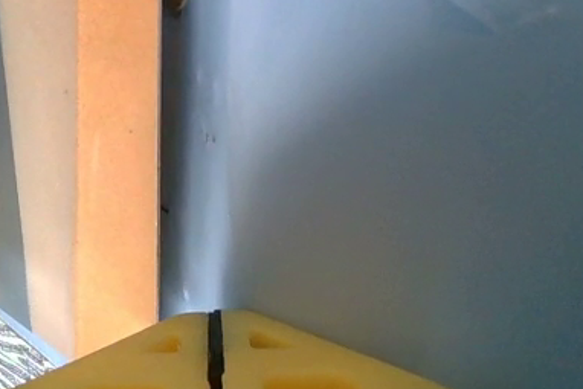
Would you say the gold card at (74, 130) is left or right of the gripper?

left

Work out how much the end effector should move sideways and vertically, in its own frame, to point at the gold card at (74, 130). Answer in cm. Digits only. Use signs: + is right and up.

(-2.2, 2.9)

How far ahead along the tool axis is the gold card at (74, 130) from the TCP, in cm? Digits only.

1.5

